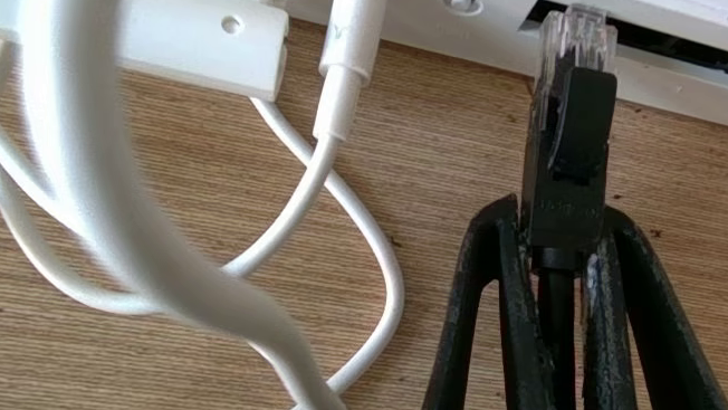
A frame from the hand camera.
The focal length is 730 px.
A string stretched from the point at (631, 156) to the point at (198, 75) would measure 87mm.
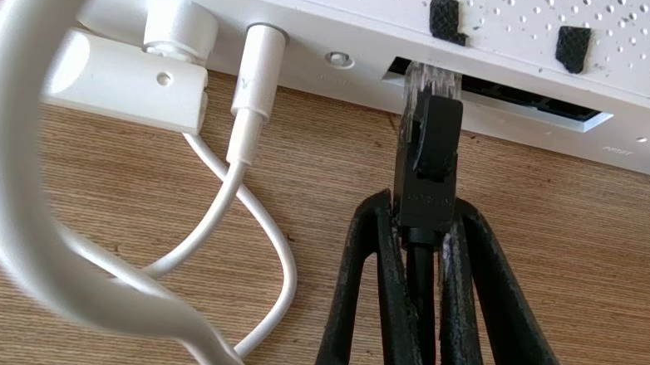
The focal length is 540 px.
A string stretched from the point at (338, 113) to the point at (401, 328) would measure 75mm.
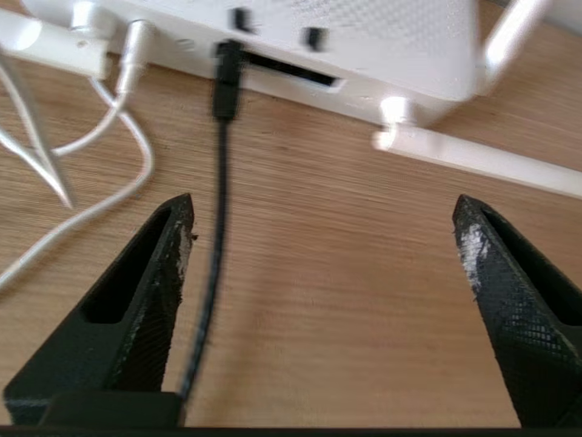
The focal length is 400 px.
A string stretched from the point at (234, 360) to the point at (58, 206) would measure 93mm.
